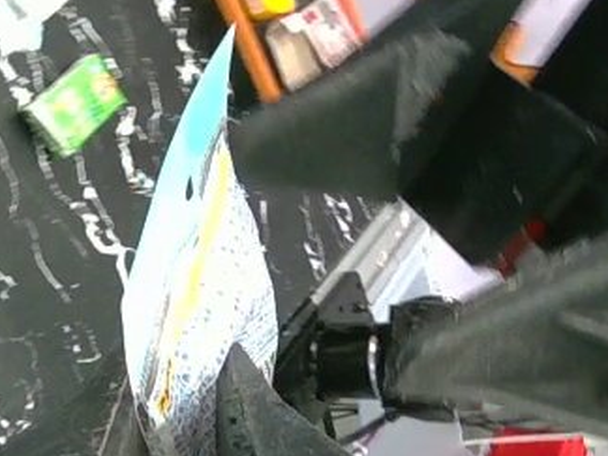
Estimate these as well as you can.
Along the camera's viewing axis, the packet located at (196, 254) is 12.6 centimetres out.
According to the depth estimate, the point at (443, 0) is 20.6 centimetres from the camera.
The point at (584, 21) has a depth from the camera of 22.2 centimetres.
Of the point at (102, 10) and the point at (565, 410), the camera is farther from the point at (102, 10).
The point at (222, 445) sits 9.3 centimetres from the camera.
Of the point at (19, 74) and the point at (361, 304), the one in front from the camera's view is the point at (19, 74).
